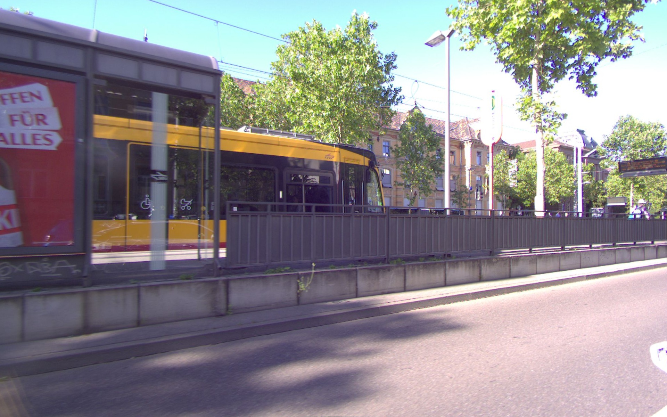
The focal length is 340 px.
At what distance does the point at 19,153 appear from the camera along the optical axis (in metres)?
3.49

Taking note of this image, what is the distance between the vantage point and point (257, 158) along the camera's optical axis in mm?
8537

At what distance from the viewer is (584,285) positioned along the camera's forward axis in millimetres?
6714

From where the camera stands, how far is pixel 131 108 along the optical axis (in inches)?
219

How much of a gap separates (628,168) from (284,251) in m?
16.9

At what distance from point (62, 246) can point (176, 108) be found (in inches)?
120

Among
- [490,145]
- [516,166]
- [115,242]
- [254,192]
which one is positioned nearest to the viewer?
[254,192]

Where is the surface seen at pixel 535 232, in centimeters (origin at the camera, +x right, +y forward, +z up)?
(479, 824, -49)

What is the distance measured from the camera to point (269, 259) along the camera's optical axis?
5.16 meters

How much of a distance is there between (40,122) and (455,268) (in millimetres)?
6466

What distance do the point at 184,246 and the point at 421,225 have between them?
4425mm

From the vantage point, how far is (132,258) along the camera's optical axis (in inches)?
188

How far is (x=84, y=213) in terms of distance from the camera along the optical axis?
375cm

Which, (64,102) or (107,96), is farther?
(107,96)

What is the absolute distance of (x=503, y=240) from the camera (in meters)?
7.60

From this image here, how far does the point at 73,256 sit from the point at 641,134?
4948cm

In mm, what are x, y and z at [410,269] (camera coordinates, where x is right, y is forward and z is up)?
(1290, 5956, -971)

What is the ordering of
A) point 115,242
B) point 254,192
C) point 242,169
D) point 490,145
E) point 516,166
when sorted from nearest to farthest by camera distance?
point 254,192, point 115,242, point 490,145, point 242,169, point 516,166

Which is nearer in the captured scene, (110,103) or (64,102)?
(64,102)

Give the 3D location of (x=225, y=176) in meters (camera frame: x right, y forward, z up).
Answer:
(-3.37, 10.40, 1.02)

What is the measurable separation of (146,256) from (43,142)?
198cm

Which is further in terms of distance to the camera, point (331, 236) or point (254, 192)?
point (331, 236)

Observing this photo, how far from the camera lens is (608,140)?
38657 mm
